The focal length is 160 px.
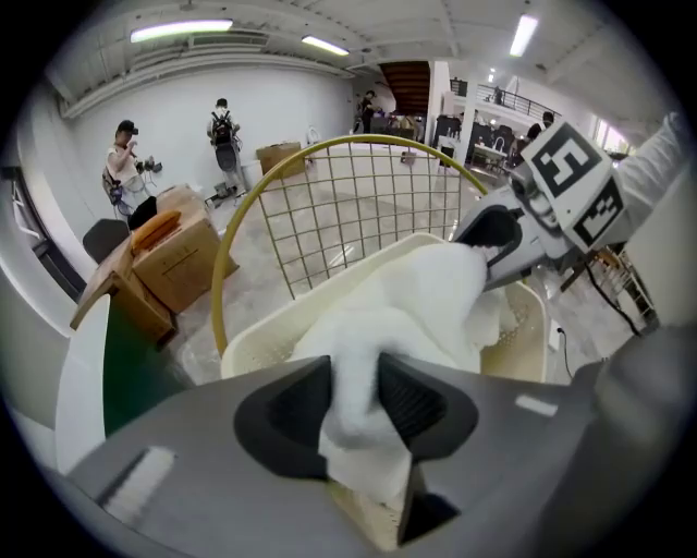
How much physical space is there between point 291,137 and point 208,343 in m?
4.312

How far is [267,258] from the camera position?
1.113m

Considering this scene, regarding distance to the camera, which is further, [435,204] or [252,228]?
[435,204]

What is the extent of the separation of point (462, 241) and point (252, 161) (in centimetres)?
339.8

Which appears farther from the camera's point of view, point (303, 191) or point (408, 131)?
point (408, 131)

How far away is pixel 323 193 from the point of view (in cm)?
200.3

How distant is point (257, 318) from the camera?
0.778 metres

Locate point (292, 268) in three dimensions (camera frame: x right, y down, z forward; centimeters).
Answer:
(-39.3, -4.4, 104.3)

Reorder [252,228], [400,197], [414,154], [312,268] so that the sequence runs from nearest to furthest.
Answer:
[312,268] < [414,154] < [252,228] < [400,197]

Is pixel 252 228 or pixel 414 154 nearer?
pixel 414 154

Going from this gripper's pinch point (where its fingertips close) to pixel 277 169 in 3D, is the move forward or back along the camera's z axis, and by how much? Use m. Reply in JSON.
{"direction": "forward", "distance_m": 0.076}

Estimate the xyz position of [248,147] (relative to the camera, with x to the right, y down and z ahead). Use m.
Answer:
(-2.023, -2.517, 2.389)

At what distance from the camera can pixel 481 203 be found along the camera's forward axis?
6.25 inches

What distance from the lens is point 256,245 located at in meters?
1.241

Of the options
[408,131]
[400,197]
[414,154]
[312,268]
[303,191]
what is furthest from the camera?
[408,131]

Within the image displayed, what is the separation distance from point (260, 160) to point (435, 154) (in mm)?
3790

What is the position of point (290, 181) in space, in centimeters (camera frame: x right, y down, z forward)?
(-109.7, -167.9, 257.1)

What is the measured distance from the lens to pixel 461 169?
0.255 metres

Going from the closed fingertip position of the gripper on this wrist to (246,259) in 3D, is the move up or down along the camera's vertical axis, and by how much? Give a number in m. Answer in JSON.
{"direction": "up", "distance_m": 0.171}

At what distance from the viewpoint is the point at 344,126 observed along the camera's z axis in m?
4.032

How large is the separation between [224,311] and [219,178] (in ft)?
9.722

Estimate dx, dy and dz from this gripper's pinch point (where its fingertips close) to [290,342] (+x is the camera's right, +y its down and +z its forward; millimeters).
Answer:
(-70, 15, 41)

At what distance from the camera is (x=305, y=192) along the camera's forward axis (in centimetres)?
207.2

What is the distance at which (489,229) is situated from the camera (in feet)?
0.538

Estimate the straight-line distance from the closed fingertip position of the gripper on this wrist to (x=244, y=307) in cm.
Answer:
95.4

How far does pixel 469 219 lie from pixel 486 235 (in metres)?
0.031

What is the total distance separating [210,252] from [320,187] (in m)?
1.735
